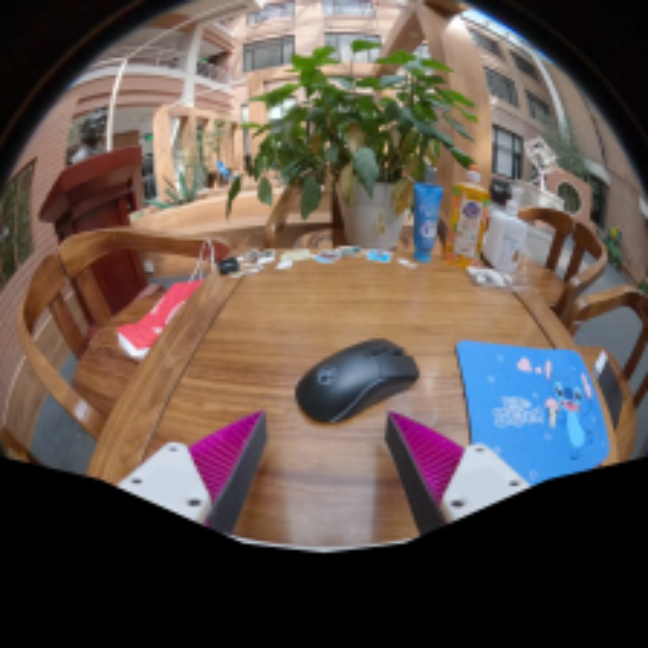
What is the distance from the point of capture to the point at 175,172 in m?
4.077

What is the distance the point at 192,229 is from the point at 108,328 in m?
1.184

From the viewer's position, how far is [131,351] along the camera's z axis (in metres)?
0.438

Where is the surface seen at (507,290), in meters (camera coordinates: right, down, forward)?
(0.359, -0.064, 0.397)

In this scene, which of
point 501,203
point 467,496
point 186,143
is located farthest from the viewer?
point 501,203

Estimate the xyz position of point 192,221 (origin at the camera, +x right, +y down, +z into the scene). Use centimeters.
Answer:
(-113.0, -87.2, 182.6)

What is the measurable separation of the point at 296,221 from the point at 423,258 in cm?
105.6

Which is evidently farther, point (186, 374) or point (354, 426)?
point (186, 374)

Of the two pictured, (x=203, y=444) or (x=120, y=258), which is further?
(x=120, y=258)

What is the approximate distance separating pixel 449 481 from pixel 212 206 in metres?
2.212

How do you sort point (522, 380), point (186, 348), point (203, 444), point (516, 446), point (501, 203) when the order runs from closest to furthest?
point (203, 444)
point (516, 446)
point (522, 380)
point (186, 348)
point (501, 203)

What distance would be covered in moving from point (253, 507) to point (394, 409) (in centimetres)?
15.4

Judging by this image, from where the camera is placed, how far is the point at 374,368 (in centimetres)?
22.3

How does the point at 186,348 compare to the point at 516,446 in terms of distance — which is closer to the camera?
the point at 516,446

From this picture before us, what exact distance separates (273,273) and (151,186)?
6925 millimetres

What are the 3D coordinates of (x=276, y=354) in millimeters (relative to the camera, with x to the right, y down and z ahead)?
(-55, 36, 286)

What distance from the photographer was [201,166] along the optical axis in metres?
4.546

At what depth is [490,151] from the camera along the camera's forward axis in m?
1.037

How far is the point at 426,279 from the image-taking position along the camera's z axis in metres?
0.423

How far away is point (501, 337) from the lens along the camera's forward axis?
29.6 cm

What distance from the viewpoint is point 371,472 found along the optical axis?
0.174m

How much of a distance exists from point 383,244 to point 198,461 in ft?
3.108

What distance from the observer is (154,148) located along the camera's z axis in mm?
3256
